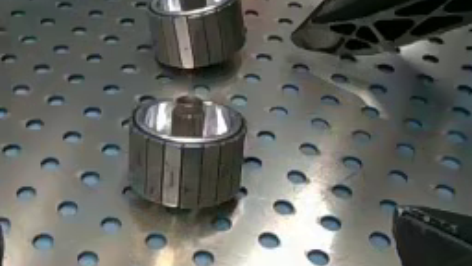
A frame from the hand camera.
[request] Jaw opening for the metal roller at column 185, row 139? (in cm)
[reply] 3.5 centimetres.
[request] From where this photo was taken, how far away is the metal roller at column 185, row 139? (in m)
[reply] 0.222 metres.
